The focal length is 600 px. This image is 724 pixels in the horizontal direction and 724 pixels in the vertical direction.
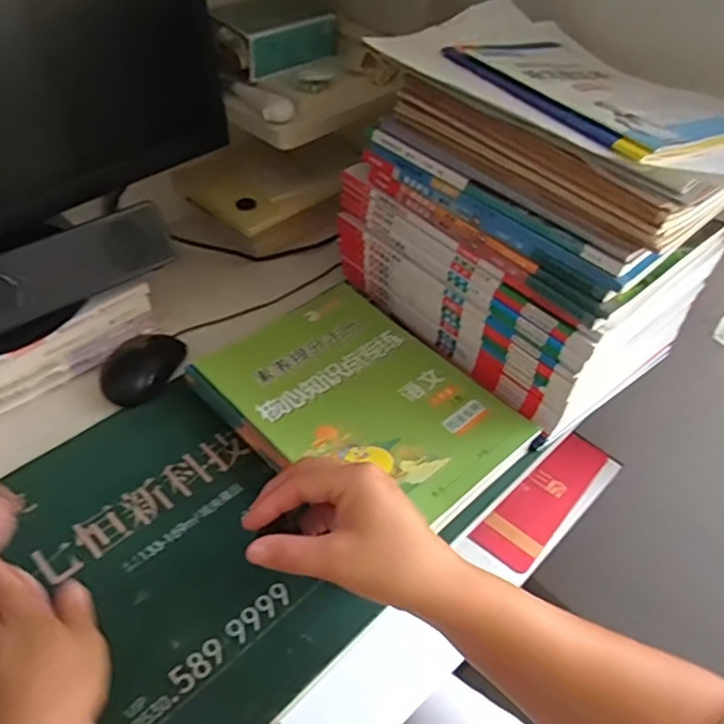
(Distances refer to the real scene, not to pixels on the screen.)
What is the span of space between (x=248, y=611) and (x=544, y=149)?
1.313ft

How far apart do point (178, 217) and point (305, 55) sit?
0.240 m

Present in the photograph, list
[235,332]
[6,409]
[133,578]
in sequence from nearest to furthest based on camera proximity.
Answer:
[133,578] < [6,409] < [235,332]

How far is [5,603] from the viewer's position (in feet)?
1.323

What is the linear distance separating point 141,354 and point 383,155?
283mm

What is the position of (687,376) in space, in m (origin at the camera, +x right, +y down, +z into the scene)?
(0.404, 0.020, 0.745)

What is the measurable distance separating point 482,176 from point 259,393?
259 mm

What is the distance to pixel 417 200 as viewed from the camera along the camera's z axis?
546 millimetres

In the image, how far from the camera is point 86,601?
0.414 metres

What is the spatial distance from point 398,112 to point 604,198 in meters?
0.203

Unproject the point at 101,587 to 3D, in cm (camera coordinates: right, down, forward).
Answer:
(-19.1, 16.5, 43.5)

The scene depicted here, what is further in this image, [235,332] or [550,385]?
[235,332]

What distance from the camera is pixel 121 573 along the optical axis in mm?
445

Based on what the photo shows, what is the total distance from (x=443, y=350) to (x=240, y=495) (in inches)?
9.69

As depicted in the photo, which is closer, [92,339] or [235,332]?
[92,339]

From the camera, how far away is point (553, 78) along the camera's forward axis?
1.580ft

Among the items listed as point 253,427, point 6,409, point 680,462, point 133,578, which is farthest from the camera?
point 680,462

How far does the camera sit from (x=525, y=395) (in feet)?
1.774

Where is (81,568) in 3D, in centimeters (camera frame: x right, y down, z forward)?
(-21.0, 15.5, 44.7)

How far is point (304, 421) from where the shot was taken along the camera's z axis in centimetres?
51.3

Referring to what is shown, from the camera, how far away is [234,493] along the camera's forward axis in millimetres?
500

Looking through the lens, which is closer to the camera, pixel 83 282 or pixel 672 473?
pixel 83 282

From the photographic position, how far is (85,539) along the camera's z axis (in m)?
0.466
